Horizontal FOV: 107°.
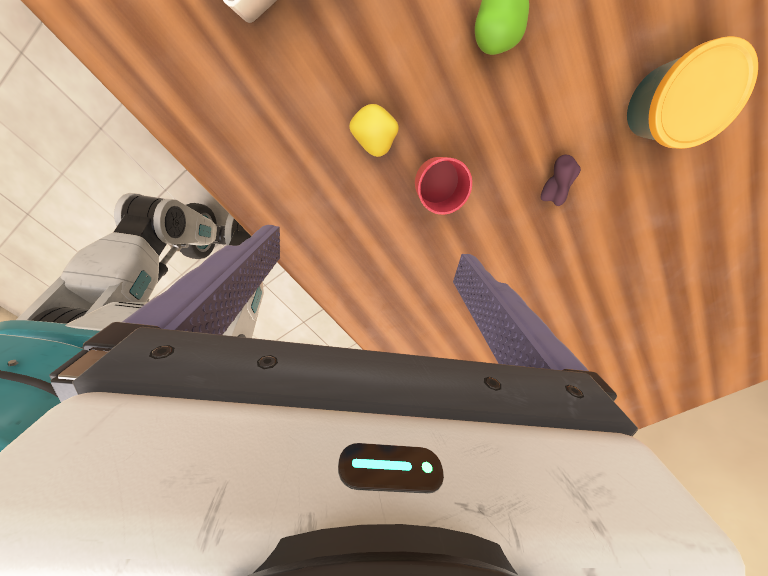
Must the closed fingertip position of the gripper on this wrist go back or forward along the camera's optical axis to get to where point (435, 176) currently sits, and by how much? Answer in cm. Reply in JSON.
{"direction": "forward", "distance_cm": 14.6}

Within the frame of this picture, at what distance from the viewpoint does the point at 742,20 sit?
0.971ft

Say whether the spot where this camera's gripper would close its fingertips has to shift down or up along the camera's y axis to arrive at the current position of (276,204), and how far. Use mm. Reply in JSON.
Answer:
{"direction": "up", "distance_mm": 84}

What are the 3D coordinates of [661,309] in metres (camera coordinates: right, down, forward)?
(0.454, 0.035, 0.467)

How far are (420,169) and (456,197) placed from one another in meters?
0.06

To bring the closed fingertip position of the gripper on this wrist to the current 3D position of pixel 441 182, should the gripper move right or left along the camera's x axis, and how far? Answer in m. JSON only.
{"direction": "right", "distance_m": 0.081}

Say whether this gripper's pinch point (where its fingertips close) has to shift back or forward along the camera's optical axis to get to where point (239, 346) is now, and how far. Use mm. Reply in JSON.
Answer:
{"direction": "back", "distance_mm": 134}

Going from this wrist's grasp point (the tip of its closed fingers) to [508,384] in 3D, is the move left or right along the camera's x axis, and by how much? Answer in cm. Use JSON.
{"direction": "right", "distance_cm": 4.3}

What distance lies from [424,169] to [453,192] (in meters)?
0.07

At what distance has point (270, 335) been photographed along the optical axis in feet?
4.79

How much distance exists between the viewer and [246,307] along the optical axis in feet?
2.08

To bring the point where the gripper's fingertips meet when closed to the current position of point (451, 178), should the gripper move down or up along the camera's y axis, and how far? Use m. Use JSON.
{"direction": "up", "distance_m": 0.113}

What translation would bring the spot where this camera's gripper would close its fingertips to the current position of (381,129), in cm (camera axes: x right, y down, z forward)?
(0.6, -14.4, 9.3)

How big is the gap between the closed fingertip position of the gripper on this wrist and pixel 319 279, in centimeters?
23.1

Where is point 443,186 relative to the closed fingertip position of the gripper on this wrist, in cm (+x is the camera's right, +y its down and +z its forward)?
(8.4, -10.4, 15.2)

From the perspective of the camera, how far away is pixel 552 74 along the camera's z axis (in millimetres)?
312

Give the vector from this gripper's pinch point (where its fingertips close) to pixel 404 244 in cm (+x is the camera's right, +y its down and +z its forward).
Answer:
(3.8, -3.8, 19.2)

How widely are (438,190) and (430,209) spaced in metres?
0.05

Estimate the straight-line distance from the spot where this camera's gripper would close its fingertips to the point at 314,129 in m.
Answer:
0.21

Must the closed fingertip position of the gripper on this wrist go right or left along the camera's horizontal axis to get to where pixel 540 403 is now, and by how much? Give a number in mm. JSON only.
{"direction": "right", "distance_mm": 49}
